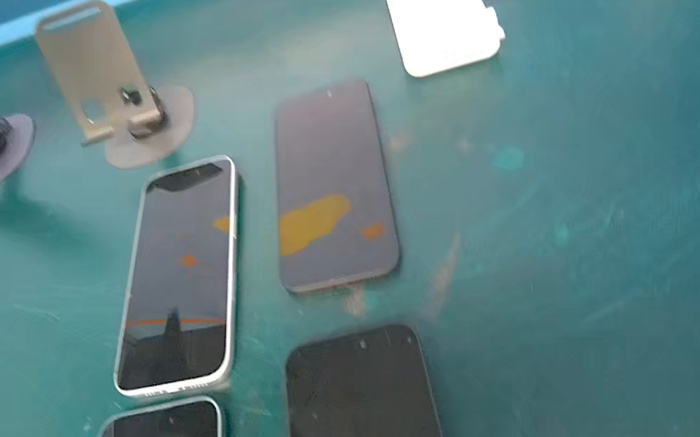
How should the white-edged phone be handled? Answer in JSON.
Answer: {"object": "white-edged phone", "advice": "Grip it gently by its side edges, avoid pressing on the screen, and don't drop it"}
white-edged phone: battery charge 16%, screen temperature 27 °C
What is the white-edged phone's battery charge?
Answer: 16%
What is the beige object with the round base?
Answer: a phone stand
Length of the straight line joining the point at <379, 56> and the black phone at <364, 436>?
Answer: 10.1 inches
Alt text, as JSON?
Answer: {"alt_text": "Several smartphones lying on a teal-green surface, with a beige stand on a round base nearby"}
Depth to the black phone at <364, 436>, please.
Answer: 8.7 inches
